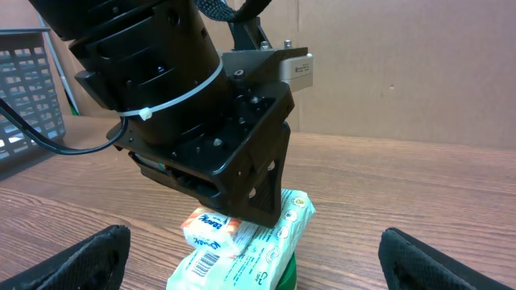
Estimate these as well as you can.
fingertips—the barcode distance in inches? Tell me briefly. Roughly 3.5 in.
